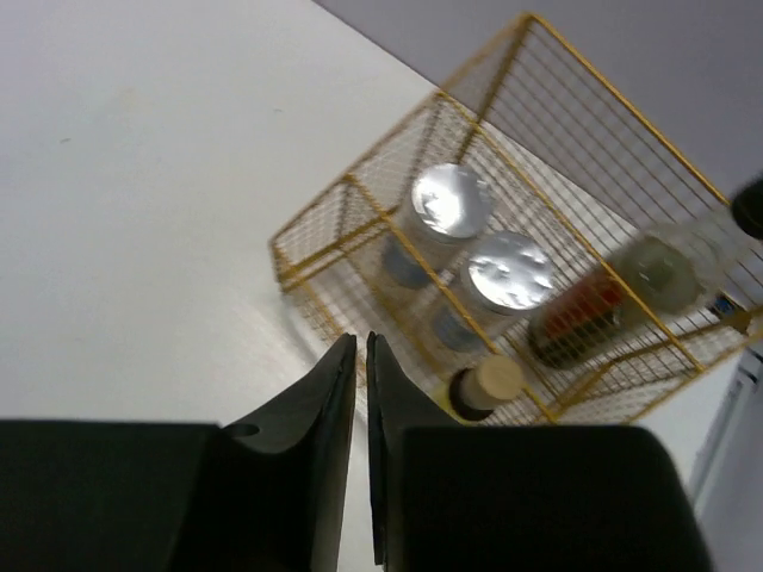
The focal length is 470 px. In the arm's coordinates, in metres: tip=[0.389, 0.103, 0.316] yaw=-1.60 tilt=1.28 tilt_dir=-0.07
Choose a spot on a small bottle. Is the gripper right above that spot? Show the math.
Small bottle: pixel (478, 390)
Where the gripper would land: (331, 435)
Error right in the image ≈ 0.080 m
Error up in the image ≈ 0.010 m
Image right, in the arm's axes = (cos(yaw), sin(yaw)) = (cos(-1.60), sin(-1.60)) = (-0.029, -1.000)
Image up, in the arm's axes = (-sin(yaw), cos(yaw)) = (1.000, -0.029)
Move = error right · image right + error up · image up = 0.080 · (-0.029, -1.000) + 0.010 · (1.000, -0.029) = (0.008, -0.080) m
New position = tip + move = (0.389, 0.103) + (0.008, -0.080) = (0.397, 0.023) m
Distance to move = √(0.008² + (-0.080)²) = 0.080 m
Lined up (within 0.02 m)? 0.080 ≥ 0.02, so no
